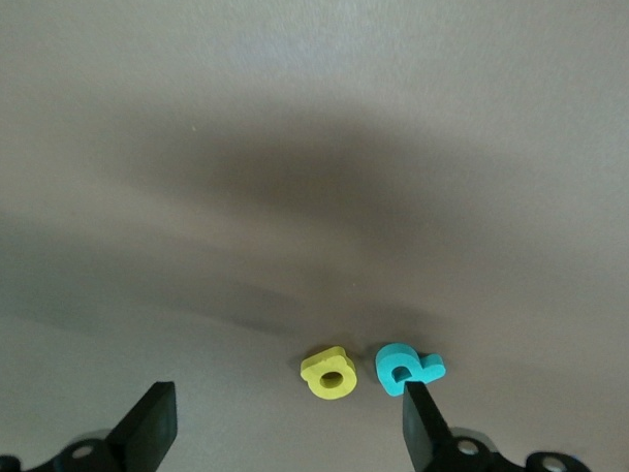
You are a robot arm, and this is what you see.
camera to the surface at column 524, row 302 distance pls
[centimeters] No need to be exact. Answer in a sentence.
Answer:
From the viewpoint of this photo, the surface at column 524, row 302 is 19 cm away.
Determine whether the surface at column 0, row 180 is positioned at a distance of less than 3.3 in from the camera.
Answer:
no
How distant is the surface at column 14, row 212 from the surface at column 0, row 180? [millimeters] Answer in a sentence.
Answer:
The distance from the surface at column 0, row 180 to the surface at column 14, row 212 is 14 mm.
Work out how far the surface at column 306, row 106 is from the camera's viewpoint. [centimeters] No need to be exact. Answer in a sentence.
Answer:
Relative to the camera, the surface at column 306, row 106 sits at a depth of 15 cm.
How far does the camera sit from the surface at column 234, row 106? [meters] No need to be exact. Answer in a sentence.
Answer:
The z-distance from the camera to the surface at column 234, row 106 is 0.15 m.
